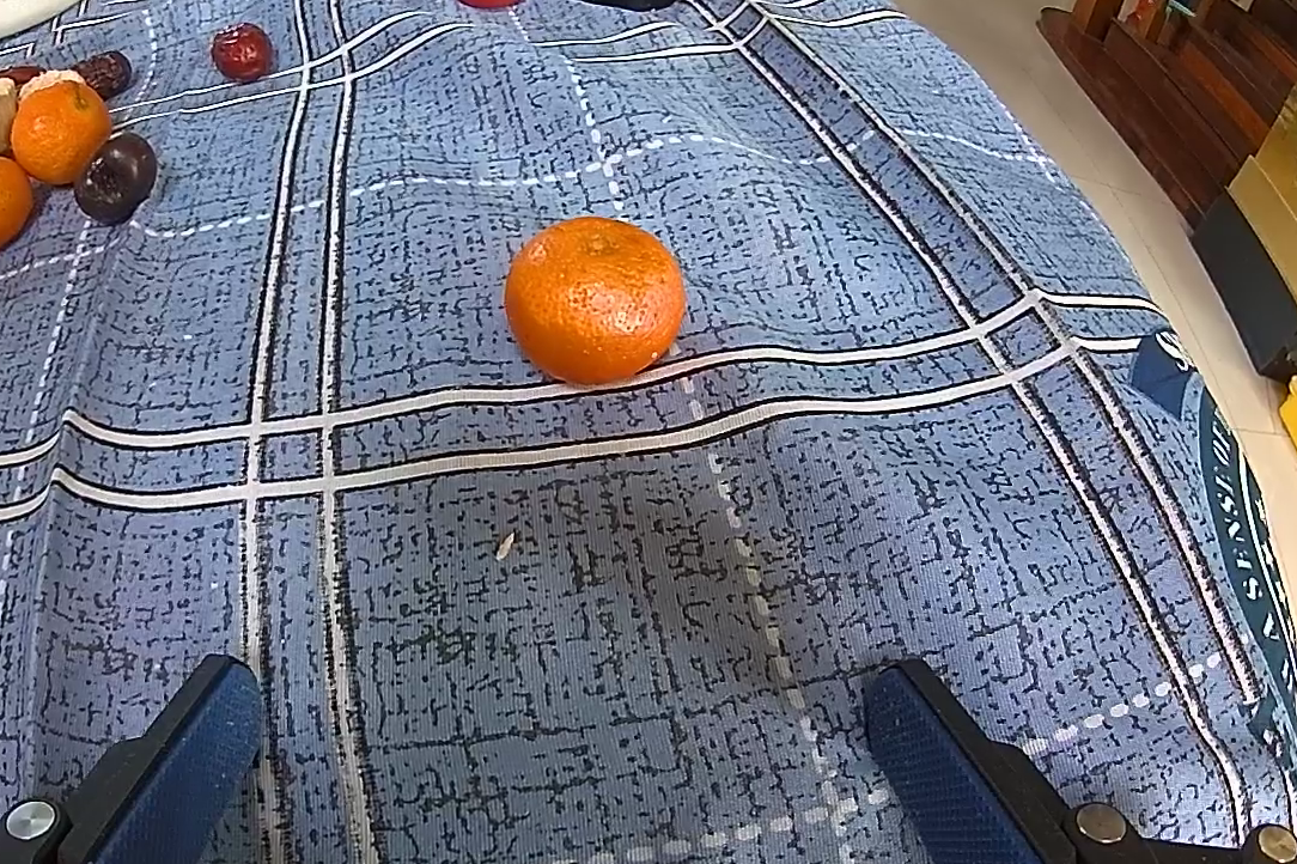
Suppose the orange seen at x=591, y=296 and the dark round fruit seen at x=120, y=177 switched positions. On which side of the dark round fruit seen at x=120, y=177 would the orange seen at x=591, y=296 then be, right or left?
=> left
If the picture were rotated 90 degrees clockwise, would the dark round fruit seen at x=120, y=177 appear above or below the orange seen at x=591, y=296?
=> above
